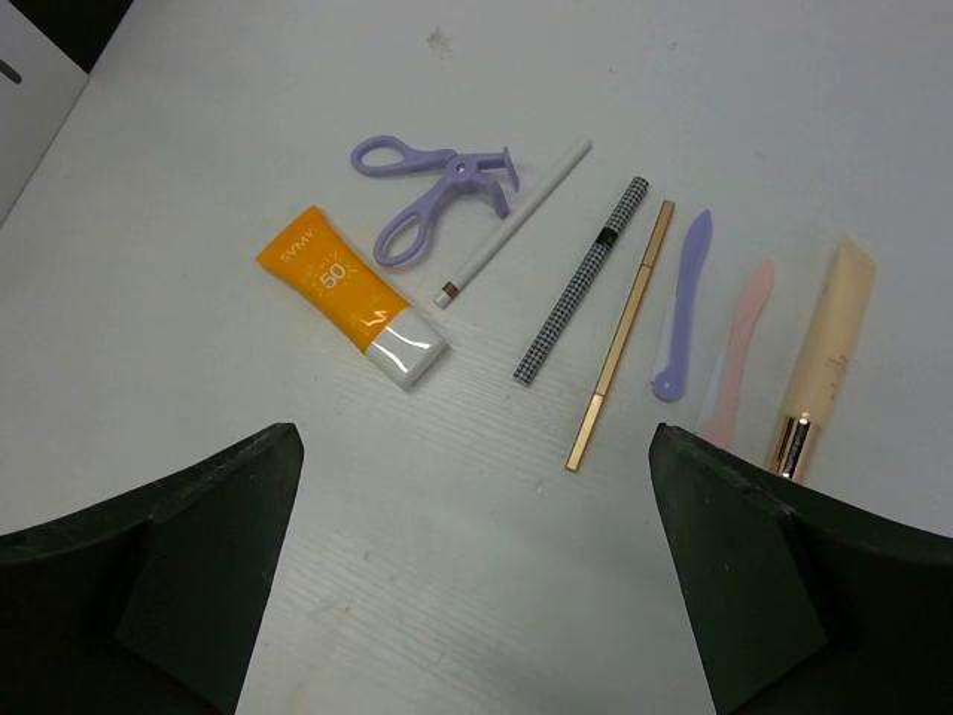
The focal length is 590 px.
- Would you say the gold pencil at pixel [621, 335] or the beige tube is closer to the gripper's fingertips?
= gold pencil
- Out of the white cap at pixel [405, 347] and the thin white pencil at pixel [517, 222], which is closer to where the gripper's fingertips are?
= white cap
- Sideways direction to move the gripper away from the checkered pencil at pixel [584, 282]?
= left
